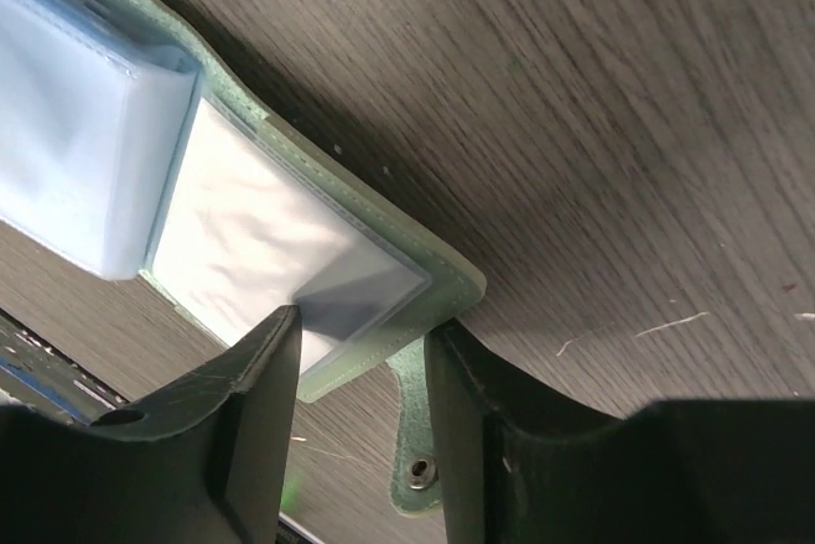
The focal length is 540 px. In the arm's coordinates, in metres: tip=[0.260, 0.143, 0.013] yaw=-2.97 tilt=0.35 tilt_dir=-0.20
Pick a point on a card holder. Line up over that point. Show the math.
Card holder: pixel (65, 84)
Spot straight below the gripper: (359, 318)
Gap right in the picture: about -0.063 m
Gap up in the picture: about 0.063 m
Picture right, in the arm's axes = (cos(yaw), sin(yaw)) = (cos(-2.97), sin(-2.97)) = (-0.985, -0.171)
Picture up, in the arm's axes = (-sin(yaw), cos(yaw)) = (0.171, -0.985)
Move = gap right * picture right + gap up * picture up = -0.063 * (-0.985, -0.171) + 0.063 * (0.171, -0.985) = (0.073, -0.051) m
Goal = tip + move = (0.260, 0.143) + (0.073, -0.051) = (0.333, 0.092) m
Distance to move = sqrt(0.073^2 + (-0.051)^2) = 0.089 m
Lined up to begin with (within 0.02 m)? 0.089 >= 0.02, so no
